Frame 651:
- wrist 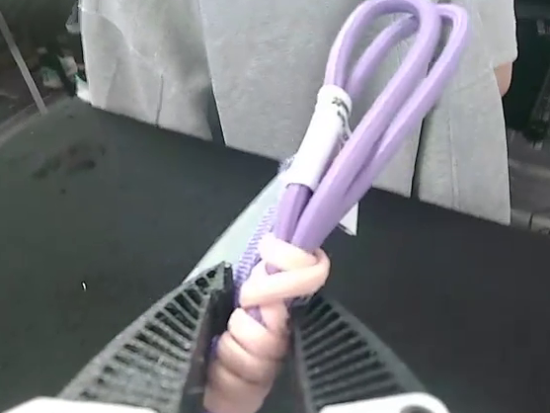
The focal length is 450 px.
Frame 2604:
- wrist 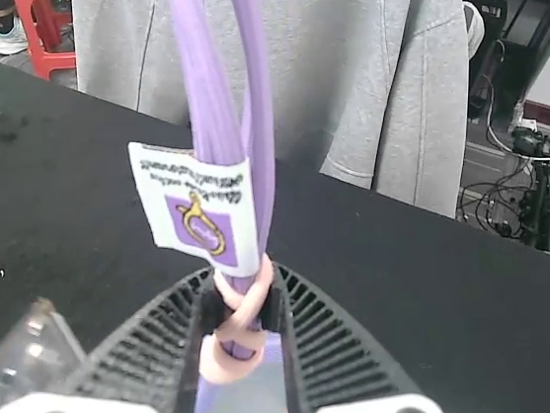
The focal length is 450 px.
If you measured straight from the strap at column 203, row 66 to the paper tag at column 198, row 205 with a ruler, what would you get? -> 1.3 inches
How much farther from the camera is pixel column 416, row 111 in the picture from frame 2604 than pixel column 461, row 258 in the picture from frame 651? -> 2.9 inches
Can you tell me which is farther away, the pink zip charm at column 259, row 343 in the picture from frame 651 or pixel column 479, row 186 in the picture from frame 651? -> Pixel column 479, row 186 in the picture from frame 651
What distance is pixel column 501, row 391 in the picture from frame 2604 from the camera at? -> 15.0 inches
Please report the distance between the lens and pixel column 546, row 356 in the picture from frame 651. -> 15.1 inches
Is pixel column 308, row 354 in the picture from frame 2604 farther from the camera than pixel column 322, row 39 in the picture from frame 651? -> No
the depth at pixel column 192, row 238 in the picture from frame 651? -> 20.3 inches
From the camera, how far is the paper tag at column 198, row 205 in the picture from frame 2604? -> 4.5 inches
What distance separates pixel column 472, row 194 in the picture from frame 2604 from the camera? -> 53.5 inches
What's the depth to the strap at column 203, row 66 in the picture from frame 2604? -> 4.2 inches
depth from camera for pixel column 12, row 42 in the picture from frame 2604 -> 67.2 inches
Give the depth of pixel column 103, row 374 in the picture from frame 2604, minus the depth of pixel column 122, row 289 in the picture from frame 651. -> -15.3 inches
